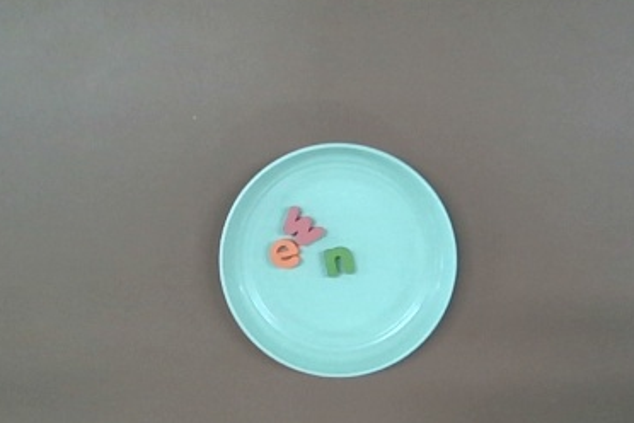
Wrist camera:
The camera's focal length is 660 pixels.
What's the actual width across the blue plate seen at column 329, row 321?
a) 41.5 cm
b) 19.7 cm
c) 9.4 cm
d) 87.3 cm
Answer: b)
